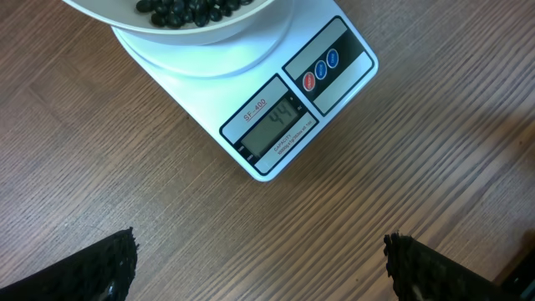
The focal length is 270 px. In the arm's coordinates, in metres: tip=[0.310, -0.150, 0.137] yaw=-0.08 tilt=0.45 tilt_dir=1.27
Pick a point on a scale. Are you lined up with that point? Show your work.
Scale: at (262, 84)
Spot straight below the gripper: (249, 185)
Error right in the picture ≈ 0.008 m
Error up in the picture ≈ 0.085 m
Picture right, in the arm's axes = (cos(yaw), sin(yaw)) = (cos(-0.08), sin(-0.08)) = (0.997, -0.080)
Picture up, in the arm's axes = (-sin(yaw), cos(yaw)) = (0.080, 0.997)
Move = error right × picture right + error up × picture up = 0.008 × (0.997, -0.080) + 0.085 × (0.080, 0.997) = (0.015, 0.084) m
Goal = tip + move = (0.310, -0.150) + (0.015, 0.084) = (0.325, -0.066) m
Length of the move = √(0.015² + 0.084²) = 0.085 m
Lined up (within 0.02 m)? 0.085 ≥ 0.02, so no
